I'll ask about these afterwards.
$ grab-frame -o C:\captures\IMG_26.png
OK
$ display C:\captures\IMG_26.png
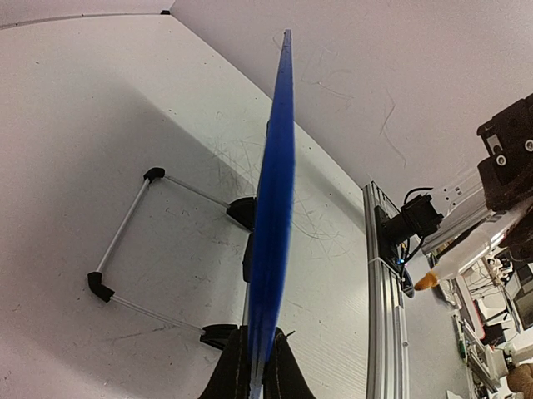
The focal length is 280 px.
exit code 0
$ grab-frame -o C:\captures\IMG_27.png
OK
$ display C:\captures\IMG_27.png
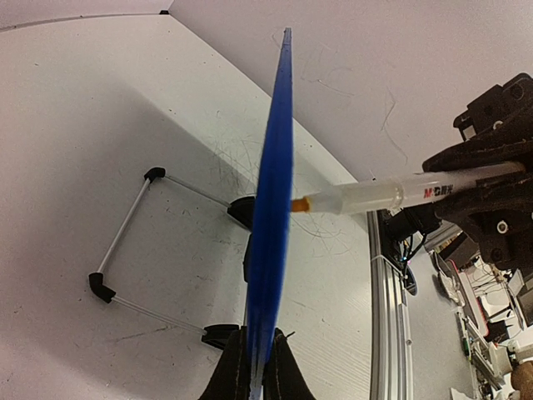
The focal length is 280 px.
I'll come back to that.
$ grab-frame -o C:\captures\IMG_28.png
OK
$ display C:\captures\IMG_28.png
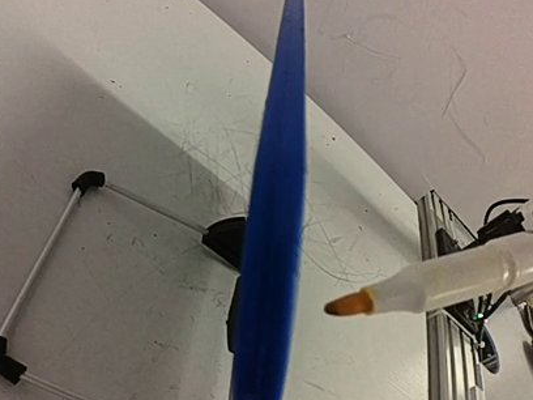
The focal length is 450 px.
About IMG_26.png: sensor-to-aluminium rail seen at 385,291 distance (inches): 18.7
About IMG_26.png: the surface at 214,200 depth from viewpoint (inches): 13.2
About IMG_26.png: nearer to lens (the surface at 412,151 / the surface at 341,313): surface at 341,313
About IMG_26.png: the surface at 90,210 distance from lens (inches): 8.7
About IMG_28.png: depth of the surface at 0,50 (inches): 12.1
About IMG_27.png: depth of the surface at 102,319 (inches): 6.9
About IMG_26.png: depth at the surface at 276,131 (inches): 2.4
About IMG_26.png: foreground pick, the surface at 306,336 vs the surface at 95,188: surface at 95,188
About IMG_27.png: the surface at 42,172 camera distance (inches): 8.0
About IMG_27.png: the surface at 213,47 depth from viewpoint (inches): 26.8
